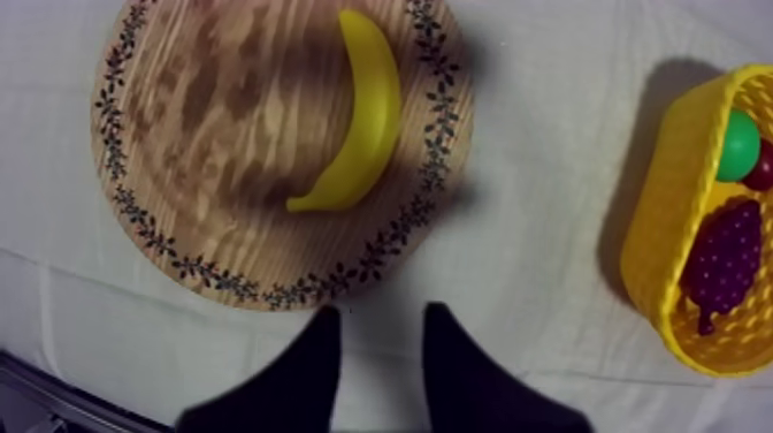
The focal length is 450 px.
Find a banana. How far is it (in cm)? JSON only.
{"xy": [347, 180], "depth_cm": 29.0}
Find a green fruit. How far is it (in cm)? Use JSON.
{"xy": [739, 158], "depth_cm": 26.4}
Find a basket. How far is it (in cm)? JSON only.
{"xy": [682, 195], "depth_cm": 24.1}
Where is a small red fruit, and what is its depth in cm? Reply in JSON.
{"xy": [758, 181], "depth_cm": 29.3}
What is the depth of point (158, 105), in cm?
30.9
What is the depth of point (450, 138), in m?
0.304
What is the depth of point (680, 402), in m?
0.366
